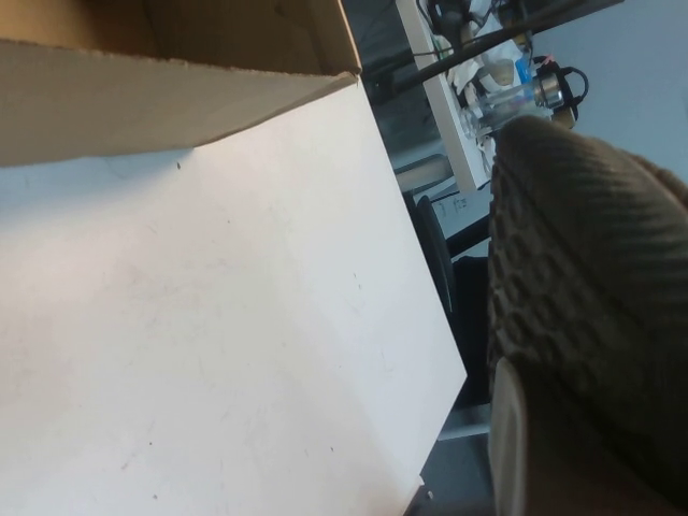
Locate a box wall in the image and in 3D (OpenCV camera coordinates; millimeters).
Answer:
(162,87), at (-68, -71, 251)

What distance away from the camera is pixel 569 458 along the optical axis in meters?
0.077

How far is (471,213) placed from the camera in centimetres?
238.9

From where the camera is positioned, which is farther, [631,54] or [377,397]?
[631,54]

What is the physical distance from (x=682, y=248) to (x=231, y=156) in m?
0.417

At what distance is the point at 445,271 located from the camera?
1243 mm

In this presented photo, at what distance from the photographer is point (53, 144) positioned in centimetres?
29.0

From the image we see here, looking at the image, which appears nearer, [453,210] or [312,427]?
[312,427]

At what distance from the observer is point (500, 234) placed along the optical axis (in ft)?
0.421

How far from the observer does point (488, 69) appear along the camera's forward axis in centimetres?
143.4

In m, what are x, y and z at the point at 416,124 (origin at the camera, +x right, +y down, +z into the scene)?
(0.264, -0.516, 2.265)

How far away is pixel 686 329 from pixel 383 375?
532 millimetres

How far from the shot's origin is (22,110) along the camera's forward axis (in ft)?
0.722

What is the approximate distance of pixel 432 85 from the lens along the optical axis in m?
1.200

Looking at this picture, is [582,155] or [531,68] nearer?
[582,155]

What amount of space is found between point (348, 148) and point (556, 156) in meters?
0.582

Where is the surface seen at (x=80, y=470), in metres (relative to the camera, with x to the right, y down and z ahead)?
(-0.117, 0.089, 0.296)

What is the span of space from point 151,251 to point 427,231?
0.911m
